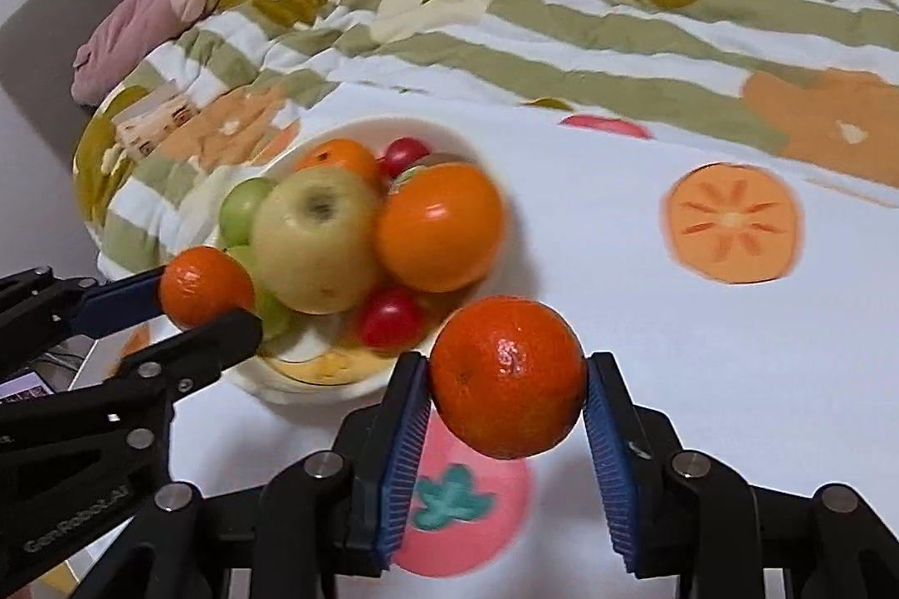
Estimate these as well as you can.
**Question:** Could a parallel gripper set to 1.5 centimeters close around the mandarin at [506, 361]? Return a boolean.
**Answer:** False

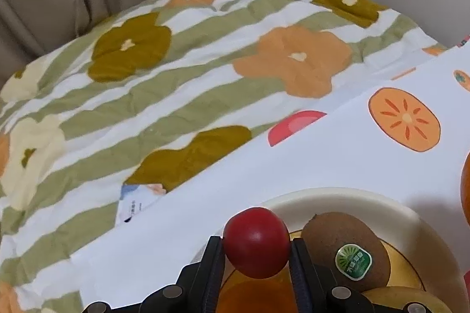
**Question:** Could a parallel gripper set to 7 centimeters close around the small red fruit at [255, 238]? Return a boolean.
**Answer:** True

